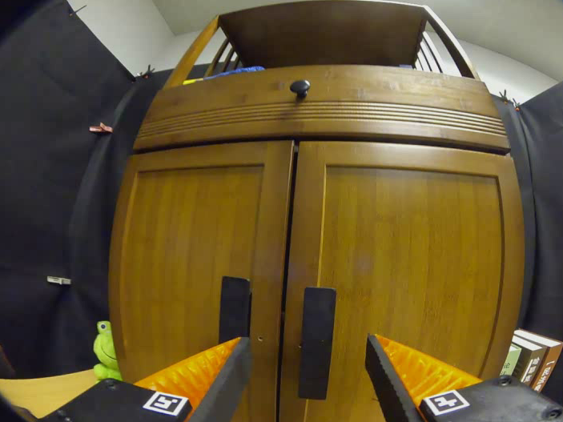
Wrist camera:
[request] In this picture, how far from the camera is the shoe cabinet located at column 314, row 250 in centimeters?
[reply] The depth is 26.4 cm.
[request] How much is the distance from the point at column 509, row 161 to the point at column 471, row 70 in centimeters?
[reply] I get 21.5 cm.
[request] What is the distance between the point at column 247, row 255 and the shoe cabinet located at column 314, row 250, measured point to point in centimeters?
[reply] approx 7.6 cm
[request] If you stretched a string from the point at column 524, row 259 straight to the point at column 505, row 286, how long would it be in centimeters?
[reply] Roughly 4.4 cm.
[request] Along the viewing direction, how far away is the point at column 413, row 66 in centimeters?
[reply] I'd estimate 61.8 cm.
[request] If I'm looking through this camera, how far away is the point at column 524, row 259 in centimeters?
[reply] Approximately 19.2 cm.
